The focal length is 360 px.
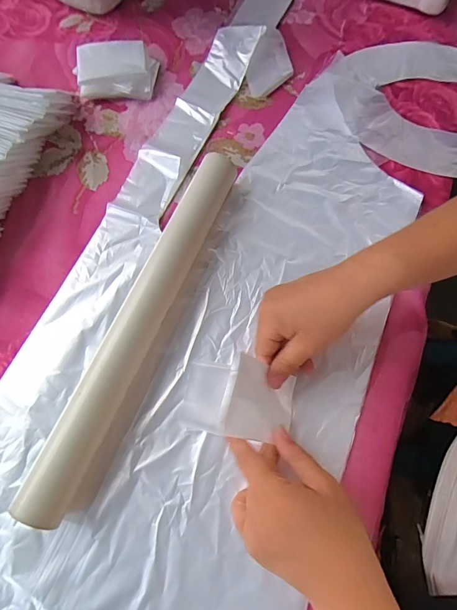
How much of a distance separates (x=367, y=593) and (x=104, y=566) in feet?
0.627

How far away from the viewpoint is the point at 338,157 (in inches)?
16.01

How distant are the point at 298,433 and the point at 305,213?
8.81 inches

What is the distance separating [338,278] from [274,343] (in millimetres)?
72

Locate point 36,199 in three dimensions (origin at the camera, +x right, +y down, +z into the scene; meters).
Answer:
(-0.207, -0.115, 0.386)

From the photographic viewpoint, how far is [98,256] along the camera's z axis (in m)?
0.364

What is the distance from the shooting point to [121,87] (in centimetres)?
42.0

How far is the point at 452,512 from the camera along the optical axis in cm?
32.2

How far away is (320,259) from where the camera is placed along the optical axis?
1.213 feet

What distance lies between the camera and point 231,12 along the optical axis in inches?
19.15

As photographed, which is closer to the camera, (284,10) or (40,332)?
(40,332)

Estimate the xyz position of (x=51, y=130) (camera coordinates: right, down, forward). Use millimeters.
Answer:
(-200, -197, 403)

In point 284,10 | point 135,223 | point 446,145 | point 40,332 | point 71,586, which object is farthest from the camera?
point 284,10

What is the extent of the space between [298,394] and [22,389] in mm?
248

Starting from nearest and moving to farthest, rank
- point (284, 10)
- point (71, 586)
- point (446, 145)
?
point (71, 586) → point (446, 145) → point (284, 10)

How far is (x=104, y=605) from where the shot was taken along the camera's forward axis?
26.6cm

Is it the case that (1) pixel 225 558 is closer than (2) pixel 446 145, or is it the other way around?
(1) pixel 225 558

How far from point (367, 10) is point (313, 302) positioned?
474 mm

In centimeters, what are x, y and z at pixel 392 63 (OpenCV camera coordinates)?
(21.4, -31.5, 46.5)

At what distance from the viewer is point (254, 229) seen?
37.9cm

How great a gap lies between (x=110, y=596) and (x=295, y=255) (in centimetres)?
33.0

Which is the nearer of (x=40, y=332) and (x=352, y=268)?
(x=352, y=268)

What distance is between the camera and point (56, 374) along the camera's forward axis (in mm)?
322
